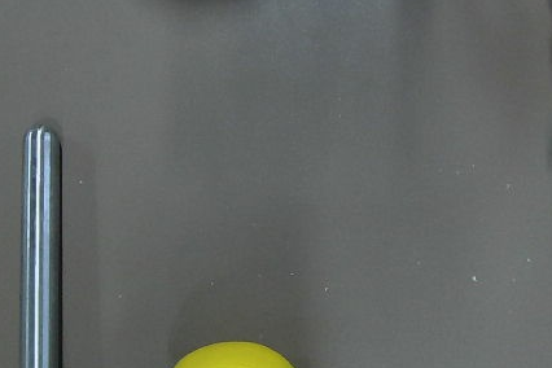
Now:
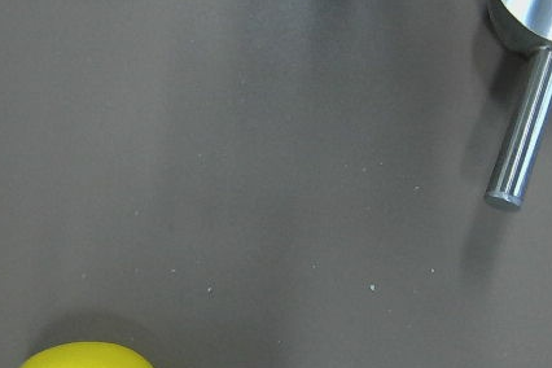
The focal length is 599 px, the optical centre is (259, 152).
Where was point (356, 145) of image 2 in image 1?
[449, 150]
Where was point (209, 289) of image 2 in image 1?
[325, 289]
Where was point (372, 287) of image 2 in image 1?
[474, 278]
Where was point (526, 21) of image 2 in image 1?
out of view
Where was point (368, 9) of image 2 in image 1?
[450, 23]
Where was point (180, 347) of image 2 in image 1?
[304, 342]
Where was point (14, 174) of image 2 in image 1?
[141, 196]
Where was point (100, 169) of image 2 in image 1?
[217, 187]
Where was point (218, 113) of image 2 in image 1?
[319, 129]
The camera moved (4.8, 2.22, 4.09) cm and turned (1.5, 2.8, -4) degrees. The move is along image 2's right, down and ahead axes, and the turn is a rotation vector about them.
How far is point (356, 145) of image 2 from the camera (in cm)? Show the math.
Match in image 1: (449, 150)
Lens distortion: small
Corrected for the turn = (449, 150) rotated by (-1.5, -2.8, 4) degrees = (417, 178)
Shift in x = 417 - 356 = 61 px
Pixels from centre = 417 - 259 = 158 px
Depth = (focal length * move right - pixels from centre * move ahead) / shift = (599 * 4.8 - 158 * 4.09) / 61 = (2875.2 - 646.22) / 61 = 2228.98 / 61 = 36.5 cm
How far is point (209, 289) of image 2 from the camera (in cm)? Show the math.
Match in image 1: (325, 289)
Lens distortion: small
Corrected for the turn = (325, 289) rotated by (-1.5, -2.8, 4) degrees = (286, 308)
Shift in x = 286 - 209 = 77 px
Pixels from centre = 286 - 259 = 27 px
Depth = (focal length * move right - pixels from centre * move ahead) / shift = (599 * 4.8 - 27 * 4.09) / 77 = (2875.2 - 110.43) / 77 = 2764.77 / 77 = 35.9 cm
